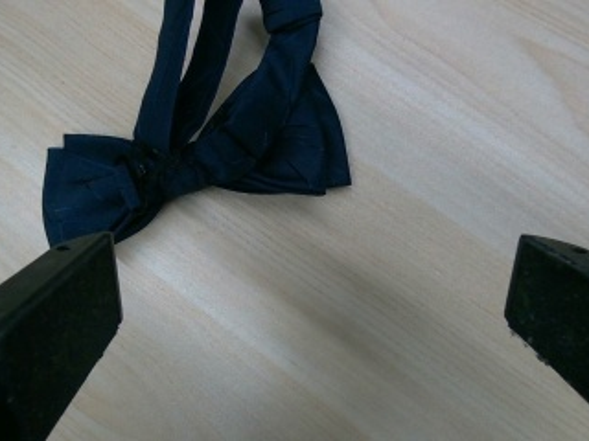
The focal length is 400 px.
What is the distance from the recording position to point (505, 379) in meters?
0.140

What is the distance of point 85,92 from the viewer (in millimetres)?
163

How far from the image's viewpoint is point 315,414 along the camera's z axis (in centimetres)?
14.5

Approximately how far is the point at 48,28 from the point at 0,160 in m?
0.061

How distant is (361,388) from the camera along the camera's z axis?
0.472ft

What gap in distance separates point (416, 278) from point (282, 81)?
8.4cm

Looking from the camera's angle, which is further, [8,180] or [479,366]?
[8,180]

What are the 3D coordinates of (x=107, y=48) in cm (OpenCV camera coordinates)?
(-7.8, -7.2, 16.3)

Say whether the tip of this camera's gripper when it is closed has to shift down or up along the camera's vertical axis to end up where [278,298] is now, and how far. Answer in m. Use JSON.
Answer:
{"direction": "down", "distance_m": 0.023}

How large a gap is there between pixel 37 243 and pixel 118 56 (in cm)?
8.5

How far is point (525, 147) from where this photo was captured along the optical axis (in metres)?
0.145

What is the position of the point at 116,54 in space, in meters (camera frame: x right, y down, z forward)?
(-0.074, -0.070, 0.163)

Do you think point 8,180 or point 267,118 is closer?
point 267,118

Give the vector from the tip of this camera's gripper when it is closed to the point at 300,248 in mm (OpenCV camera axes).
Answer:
(-2, 4, 37)

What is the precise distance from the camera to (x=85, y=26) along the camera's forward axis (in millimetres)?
165

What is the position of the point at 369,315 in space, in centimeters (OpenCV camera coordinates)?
(2.7, 3.4, 14.6)

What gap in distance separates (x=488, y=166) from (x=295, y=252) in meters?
0.076

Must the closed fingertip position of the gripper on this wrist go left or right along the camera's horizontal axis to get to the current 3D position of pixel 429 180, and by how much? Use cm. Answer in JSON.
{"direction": "right", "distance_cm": 4.5}

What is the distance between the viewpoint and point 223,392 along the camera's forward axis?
148mm

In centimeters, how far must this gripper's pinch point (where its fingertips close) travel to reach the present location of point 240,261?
4.7

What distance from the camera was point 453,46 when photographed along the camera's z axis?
150 mm

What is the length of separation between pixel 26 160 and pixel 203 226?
0.274ft

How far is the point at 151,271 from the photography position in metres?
0.154

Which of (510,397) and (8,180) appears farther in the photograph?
(8,180)

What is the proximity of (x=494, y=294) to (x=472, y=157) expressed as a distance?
0.162 ft
